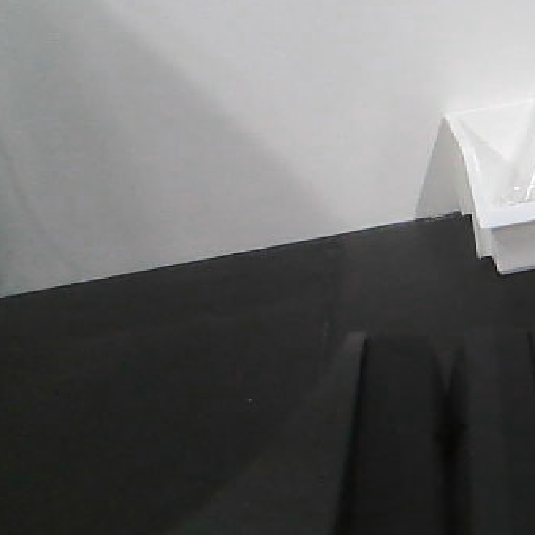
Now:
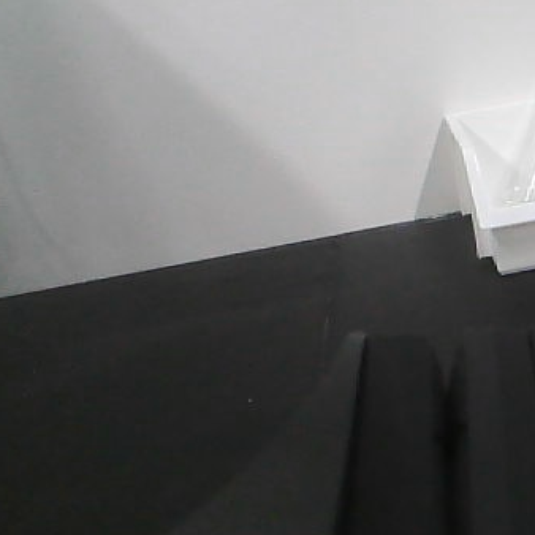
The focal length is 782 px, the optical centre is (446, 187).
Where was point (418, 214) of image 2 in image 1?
[417, 214]
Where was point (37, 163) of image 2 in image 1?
[36, 163]
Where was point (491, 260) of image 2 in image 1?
[491, 260]
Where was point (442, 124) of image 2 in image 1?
[442, 123]
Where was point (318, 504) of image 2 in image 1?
on the gripper
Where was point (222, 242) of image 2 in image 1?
[222, 242]
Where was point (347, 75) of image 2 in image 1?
[347, 74]
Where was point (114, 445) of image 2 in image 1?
[114, 445]
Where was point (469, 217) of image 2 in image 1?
[468, 217]
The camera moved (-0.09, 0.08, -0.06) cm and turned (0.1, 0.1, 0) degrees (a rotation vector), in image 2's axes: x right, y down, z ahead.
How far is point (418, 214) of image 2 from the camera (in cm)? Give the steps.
In image 1: (417, 214)
Lens distortion: small
Corrected for the turn = (417, 214) rotated by (-0.1, -0.1, 0) degrees = (416, 215)
Shift in x = 416 − 418 = -2 px, too small to triangulate
Depth by eye ≈ 88.5 cm
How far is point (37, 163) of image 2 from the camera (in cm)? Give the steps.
In image 1: (36, 163)
Lens distortion: small
Corrected for the turn = (36, 163) rotated by (-0.1, -0.1, 0) degrees = (34, 164)
Shift in x = 34 − 37 = -3 px, too small to triangulate
Depth by eye ≈ 82.6 cm
